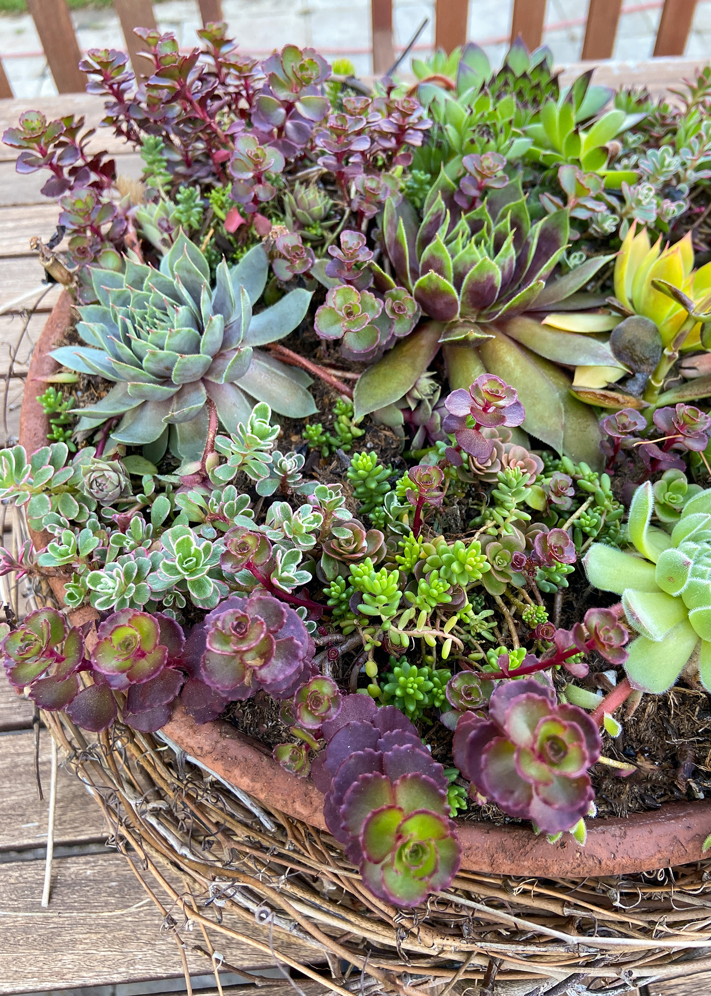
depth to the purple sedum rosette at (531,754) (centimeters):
22.0
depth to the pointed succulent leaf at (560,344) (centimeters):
35.5
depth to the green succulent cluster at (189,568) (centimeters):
27.1
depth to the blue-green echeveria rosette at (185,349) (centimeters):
32.2
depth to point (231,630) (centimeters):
24.1
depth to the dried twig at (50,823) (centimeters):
33.0
